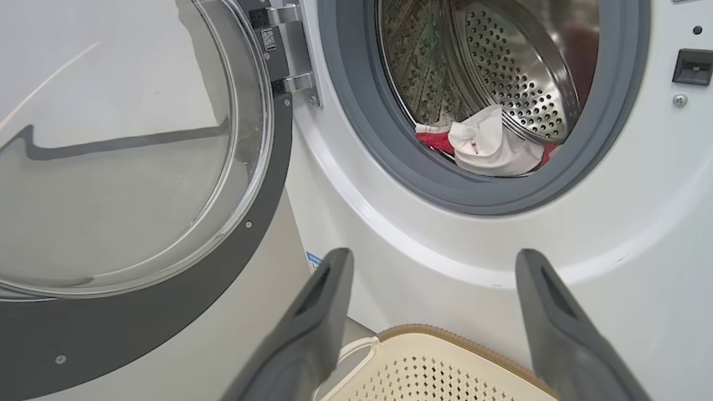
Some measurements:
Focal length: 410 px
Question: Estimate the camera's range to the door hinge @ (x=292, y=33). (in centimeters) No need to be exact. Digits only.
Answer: 51

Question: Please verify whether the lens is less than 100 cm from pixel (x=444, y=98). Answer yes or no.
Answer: Yes

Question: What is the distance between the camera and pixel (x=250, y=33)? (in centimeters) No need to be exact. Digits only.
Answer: 46

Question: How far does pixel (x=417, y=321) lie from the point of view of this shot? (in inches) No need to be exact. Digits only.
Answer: 23

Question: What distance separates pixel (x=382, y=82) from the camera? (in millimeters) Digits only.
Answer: 547

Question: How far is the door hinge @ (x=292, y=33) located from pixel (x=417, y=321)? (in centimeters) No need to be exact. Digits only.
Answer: 41

